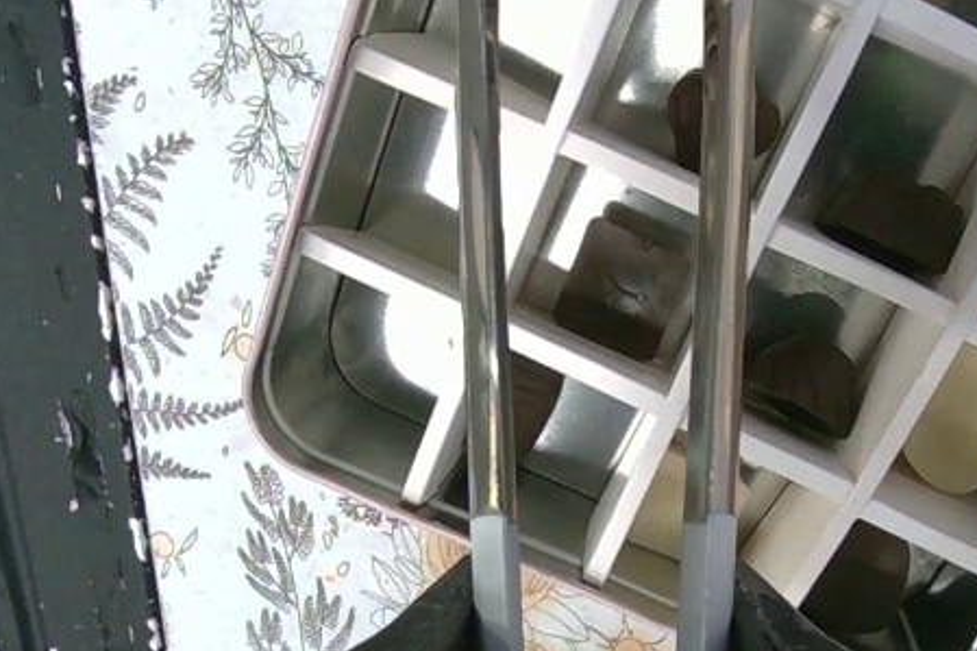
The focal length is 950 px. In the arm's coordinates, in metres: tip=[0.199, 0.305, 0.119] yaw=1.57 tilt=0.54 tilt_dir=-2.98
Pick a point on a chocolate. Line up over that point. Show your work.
Chocolate: pixel (891, 218)
Going straight down, the gripper lands at: (635, 449)
Error right in the image: about 0.055 m
Error up in the image: about 0.048 m
Image right, in the arm's axes = (cos(yaw), sin(yaw)) = (cos(1.57), sin(1.57)) = (0.001, 1.000)
Image up, in the arm's axes = (-sin(yaw), cos(yaw)) = (-1.000, 0.001)
Move = error right * image right + error up * image up = 0.055 * (0.001, 1.000) + 0.048 * (-1.000, 0.001) = (-0.048, 0.055) m
Target = tip + move = (0.199, 0.305) + (-0.048, 0.055) = (0.151, 0.360) m
Length of the move = sqrt((-0.048)^2 + 0.055^2) = 0.073 m
Already lined up (within 0.02 m)? 0.073 >= 0.02, so no
